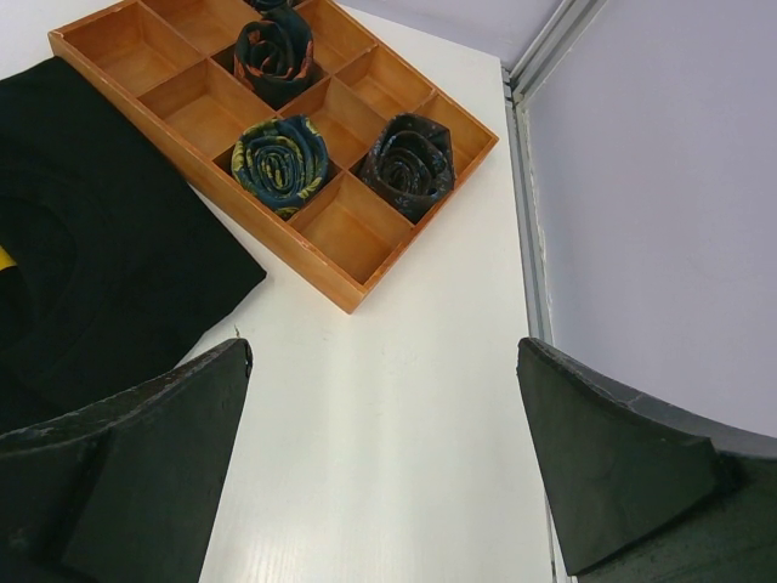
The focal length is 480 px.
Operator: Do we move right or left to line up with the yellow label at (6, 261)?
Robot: The yellow label at (6, 261)? left.
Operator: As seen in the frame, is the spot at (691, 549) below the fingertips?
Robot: Yes.
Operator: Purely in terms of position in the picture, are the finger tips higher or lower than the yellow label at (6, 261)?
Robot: In the picture, the finger tips appear lower than the yellow label at (6, 261).
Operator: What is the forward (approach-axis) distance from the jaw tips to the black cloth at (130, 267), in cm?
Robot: The black cloth at (130, 267) is 15.5 cm ahead.
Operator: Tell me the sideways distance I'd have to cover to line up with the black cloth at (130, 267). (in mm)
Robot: Estimate: 189 mm to the left.
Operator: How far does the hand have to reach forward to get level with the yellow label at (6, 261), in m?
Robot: Still 0.134 m.
